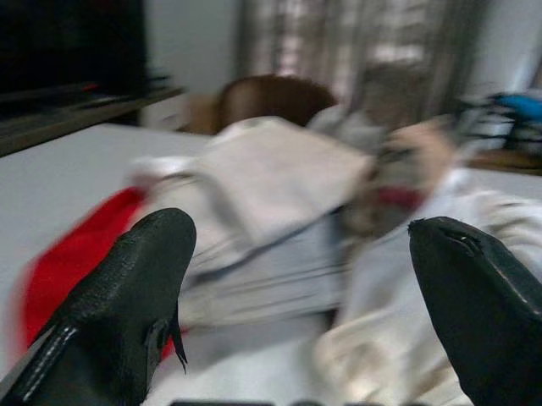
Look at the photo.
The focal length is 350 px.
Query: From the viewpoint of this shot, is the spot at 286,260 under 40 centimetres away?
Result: yes
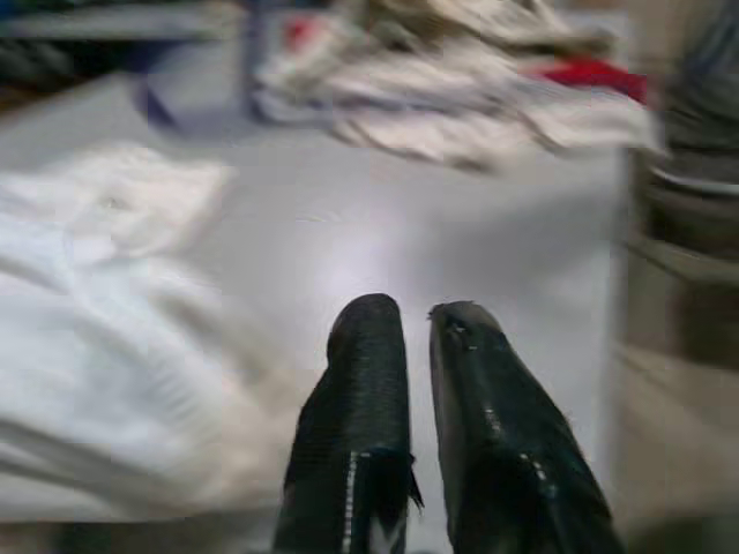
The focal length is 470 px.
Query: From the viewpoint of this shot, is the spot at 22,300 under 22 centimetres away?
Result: yes
